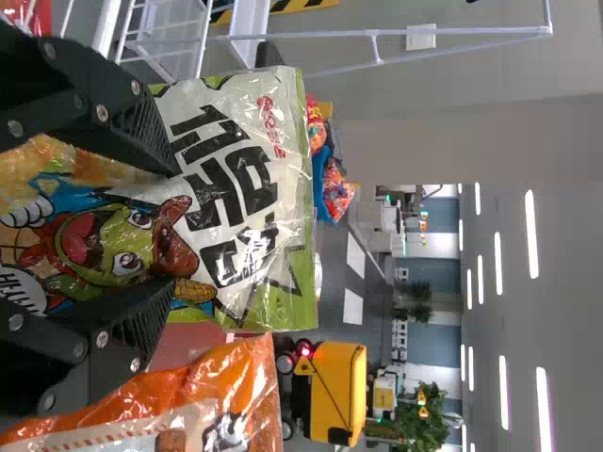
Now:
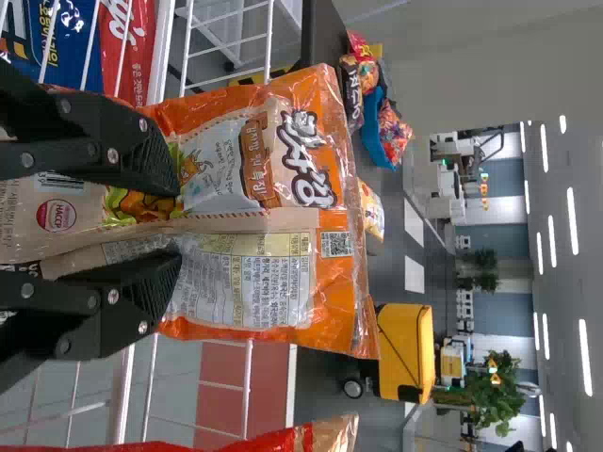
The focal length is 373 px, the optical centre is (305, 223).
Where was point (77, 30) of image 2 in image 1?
out of view
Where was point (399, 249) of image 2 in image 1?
[339, 281]
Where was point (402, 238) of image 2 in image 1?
[344, 271]
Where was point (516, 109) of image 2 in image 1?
[452, 173]
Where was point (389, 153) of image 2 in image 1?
[332, 211]
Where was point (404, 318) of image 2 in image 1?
[339, 359]
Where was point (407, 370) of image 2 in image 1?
[338, 412]
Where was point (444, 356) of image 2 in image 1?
[376, 388]
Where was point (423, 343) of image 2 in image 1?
[355, 386]
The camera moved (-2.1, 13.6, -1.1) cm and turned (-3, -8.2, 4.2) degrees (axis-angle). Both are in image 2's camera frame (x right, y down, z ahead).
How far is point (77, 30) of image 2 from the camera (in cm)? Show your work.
In image 1: out of view, so can't triangulate
Depth by eye ≈ 26.9 cm
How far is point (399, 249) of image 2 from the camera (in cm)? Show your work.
In image 1: (339, 281)
Lens distortion: small
With the camera's turn undone = (339, 281) rotated by (3, 8.2, -4.2) degrees = (397, 258)
Parallax in y = 258 − 249 = 9 px, too small to triangulate
Depth by eye ≈ 542.1 cm
